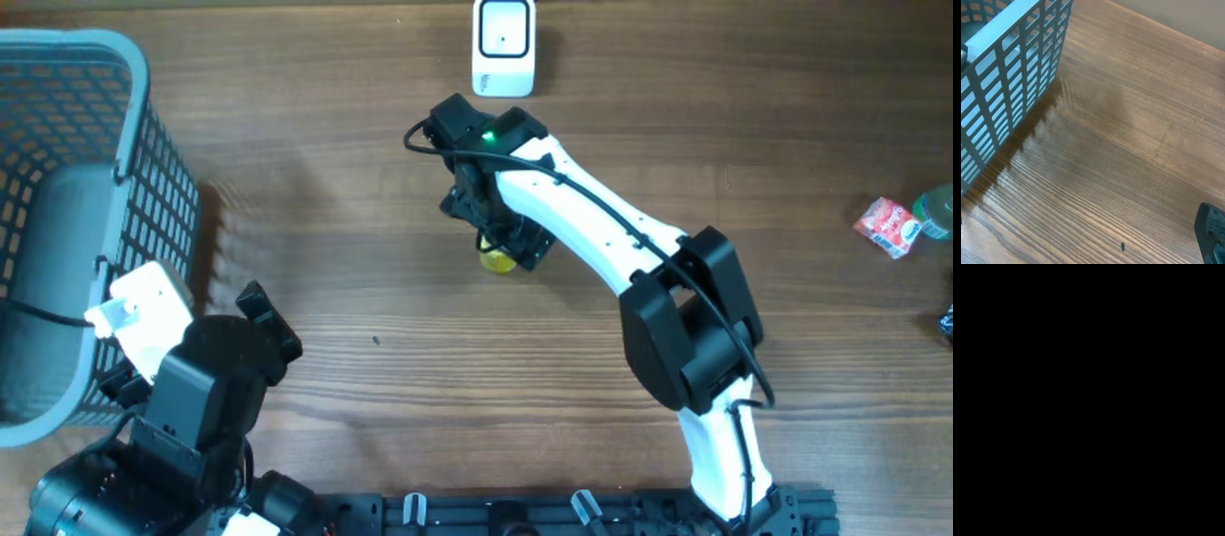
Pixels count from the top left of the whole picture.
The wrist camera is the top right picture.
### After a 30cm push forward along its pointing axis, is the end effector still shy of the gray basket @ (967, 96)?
No.

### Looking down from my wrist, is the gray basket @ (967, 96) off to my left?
Yes.

